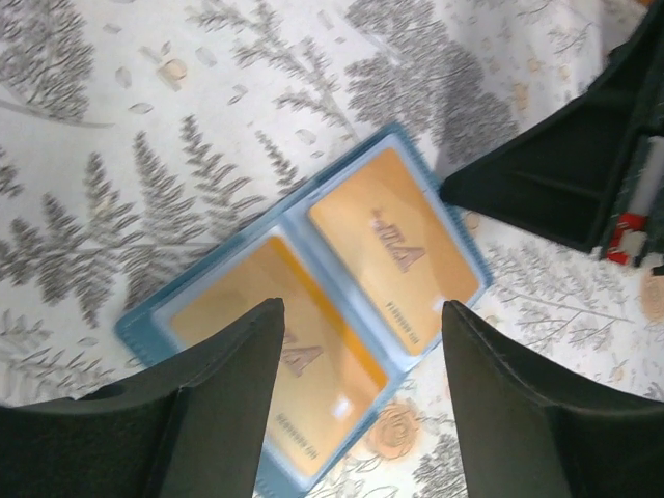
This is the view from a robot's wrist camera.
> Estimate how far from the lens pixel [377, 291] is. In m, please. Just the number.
0.202
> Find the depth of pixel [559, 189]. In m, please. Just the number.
0.188
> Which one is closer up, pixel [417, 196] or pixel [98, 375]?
pixel [98, 375]
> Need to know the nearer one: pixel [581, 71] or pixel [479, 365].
pixel [479, 365]
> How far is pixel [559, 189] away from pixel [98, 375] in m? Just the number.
0.197
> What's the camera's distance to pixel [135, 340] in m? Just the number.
0.167
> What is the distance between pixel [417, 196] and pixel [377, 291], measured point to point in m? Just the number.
0.051
